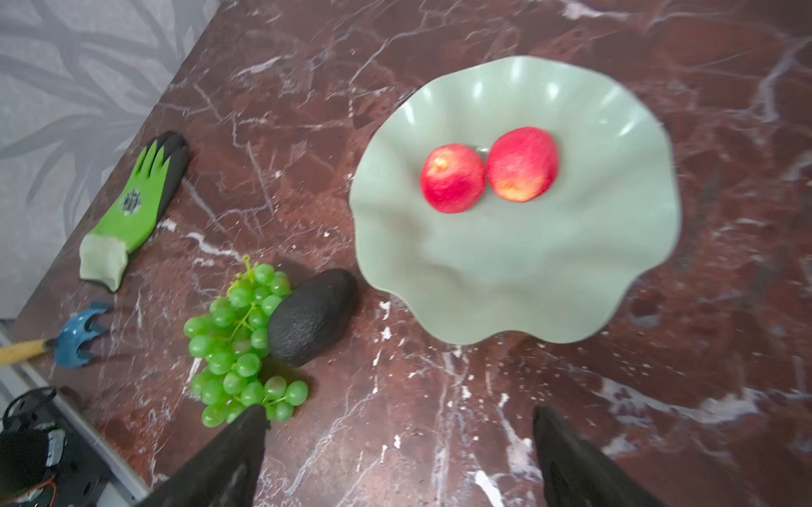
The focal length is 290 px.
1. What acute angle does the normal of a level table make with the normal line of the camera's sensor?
Approximately 26°
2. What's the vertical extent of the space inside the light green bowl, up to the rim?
Approximately 0.059m
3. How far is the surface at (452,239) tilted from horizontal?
Approximately 1°
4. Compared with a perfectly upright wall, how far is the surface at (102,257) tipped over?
Approximately 63°
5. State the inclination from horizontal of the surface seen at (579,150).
Approximately 52°
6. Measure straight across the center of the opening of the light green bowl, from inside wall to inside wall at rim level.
Approximately 0.209m
